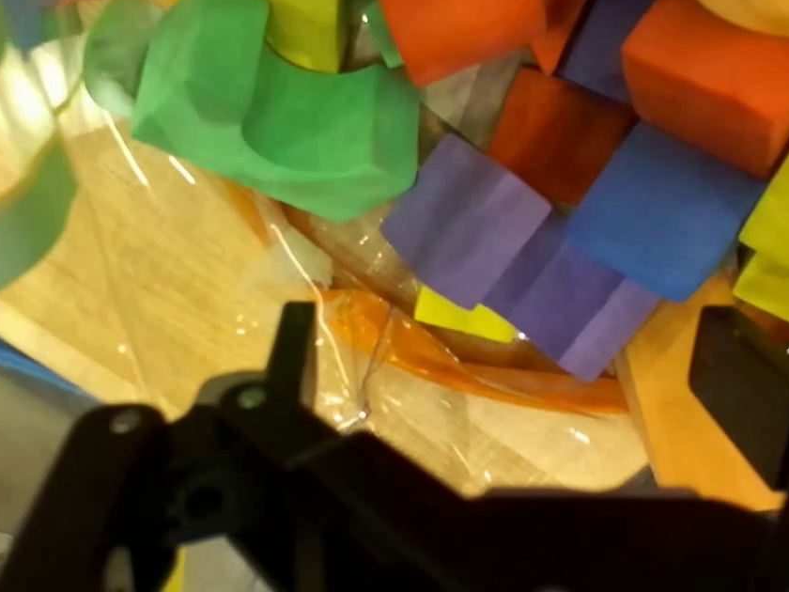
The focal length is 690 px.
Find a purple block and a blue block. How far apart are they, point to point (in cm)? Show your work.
Purple block: pixel (467, 221), depth ~ 18.1 cm
Blue block: pixel (665, 210), depth ~ 17.8 cm
Difference across the image ~ 5.1 cm
Depth difference = 18.1 - 17.8 = 0.3 cm
Total distance = sqrt(difference across the image**2 + depth difference**2) = sqrt(5.1**2 + 0.3**2) = 5.1 cm
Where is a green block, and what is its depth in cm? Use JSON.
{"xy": [275, 132], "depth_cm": 19.7}
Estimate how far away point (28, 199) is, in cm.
12.9
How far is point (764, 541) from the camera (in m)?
0.077
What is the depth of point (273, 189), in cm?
20.5
